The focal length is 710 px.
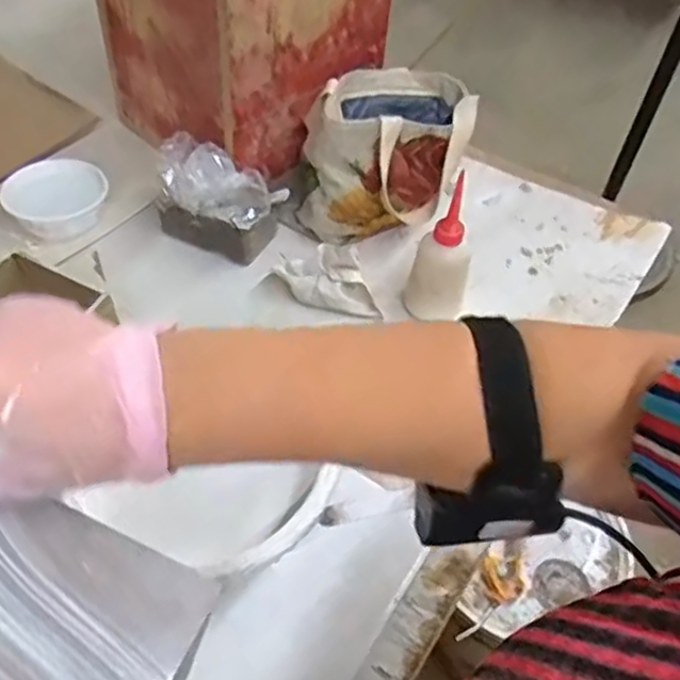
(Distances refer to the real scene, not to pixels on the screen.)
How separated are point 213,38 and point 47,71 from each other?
27.65 inches

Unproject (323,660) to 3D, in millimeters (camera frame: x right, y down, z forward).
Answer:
(-13, 251, 555)

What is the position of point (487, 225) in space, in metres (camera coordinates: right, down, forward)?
(0.187, -0.145, 0.896)

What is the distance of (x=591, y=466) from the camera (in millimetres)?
291

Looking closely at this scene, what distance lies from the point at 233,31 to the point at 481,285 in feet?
1.30

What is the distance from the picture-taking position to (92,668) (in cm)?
26.1

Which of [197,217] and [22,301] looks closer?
[22,301]

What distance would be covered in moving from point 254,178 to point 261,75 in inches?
4.31

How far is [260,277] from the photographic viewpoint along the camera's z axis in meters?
0.81

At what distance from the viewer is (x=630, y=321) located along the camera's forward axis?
6.411ft

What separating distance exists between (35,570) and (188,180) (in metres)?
0.55

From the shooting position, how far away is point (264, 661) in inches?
21.37

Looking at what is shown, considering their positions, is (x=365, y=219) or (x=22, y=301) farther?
(x=365, y=219)

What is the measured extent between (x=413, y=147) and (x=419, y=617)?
0.49 metres

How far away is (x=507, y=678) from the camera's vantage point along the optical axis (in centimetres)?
23.6

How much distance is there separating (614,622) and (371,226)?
0.64m

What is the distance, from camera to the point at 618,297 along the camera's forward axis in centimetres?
79.4

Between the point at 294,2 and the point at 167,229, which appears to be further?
the point at 167,229

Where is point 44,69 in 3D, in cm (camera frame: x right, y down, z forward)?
(-53.0, -48.4, 126.8)

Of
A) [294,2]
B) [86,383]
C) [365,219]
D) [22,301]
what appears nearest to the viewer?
[86,383]

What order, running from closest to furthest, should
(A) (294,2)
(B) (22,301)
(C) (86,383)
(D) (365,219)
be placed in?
1. (C) (86,383)
2. (B) (22,301)
3. (A) (294,2)
4. (D) (365,219)

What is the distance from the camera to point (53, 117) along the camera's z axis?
3.023 ft

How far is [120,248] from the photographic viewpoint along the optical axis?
2.682 feet
